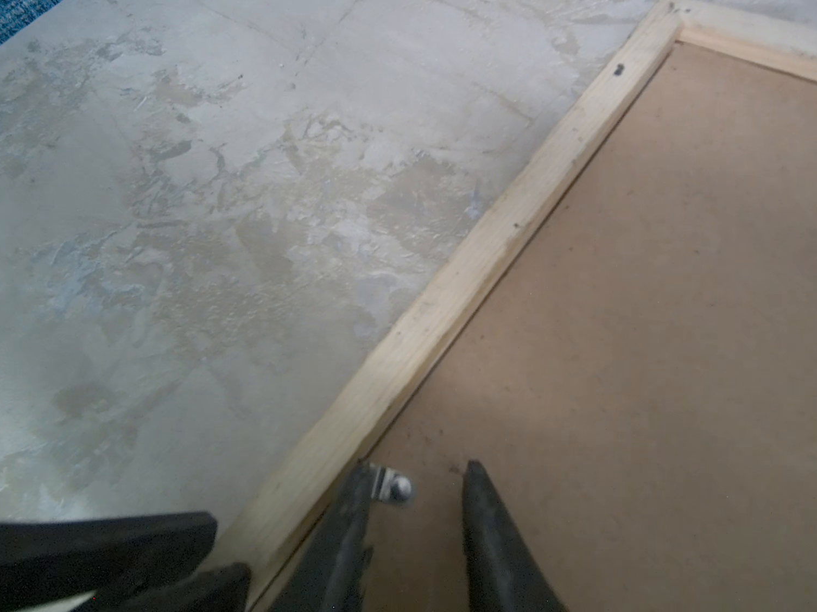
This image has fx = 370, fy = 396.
- gripper line-up move for the brown backing board at (688, 382): Right 0.083 m and up 0.013 m.
- tool tip to the brown backing board at (688, 382) along axis: 0.023 m.
